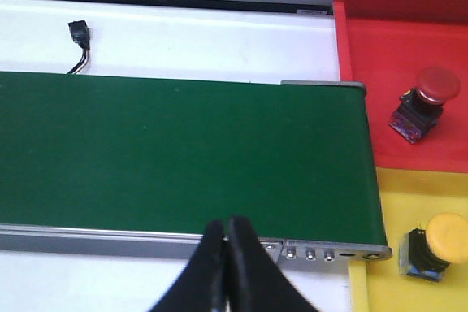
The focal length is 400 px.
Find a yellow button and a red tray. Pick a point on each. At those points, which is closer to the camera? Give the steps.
Yellow button: at (452, 236), depth ≈ 28.8 cm
Red tray: at (394, 34), depth ≈ 50.0 cm
Compare the depths: 28.8 < 50.0
Closer to the camera: yellow button
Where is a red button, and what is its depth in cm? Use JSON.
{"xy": [437, 84], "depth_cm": 36.2}
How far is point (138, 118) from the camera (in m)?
0.352
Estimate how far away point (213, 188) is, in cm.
31.9
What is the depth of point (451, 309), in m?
0.333
